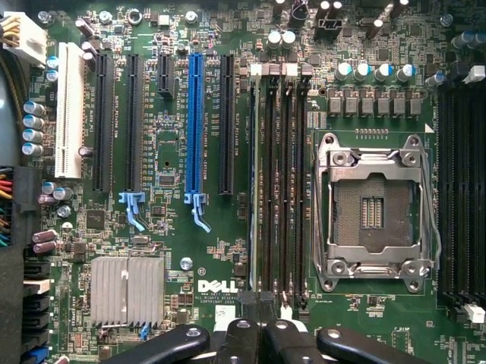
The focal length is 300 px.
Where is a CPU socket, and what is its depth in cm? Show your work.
Position in the image: (372, 227)
Edges: (372, 149), (372, 278)
Size in the image = 278 - 149 = 129 px
True size ~ 8.4 cm
Distance = focal length * true size / size in the image = 300 * 8.4 / 129 = 19.5 cm
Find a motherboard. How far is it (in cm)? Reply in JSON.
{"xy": [228, 149], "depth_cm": 19.3}
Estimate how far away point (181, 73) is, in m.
0.20
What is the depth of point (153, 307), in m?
0.19
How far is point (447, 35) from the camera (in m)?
0.20
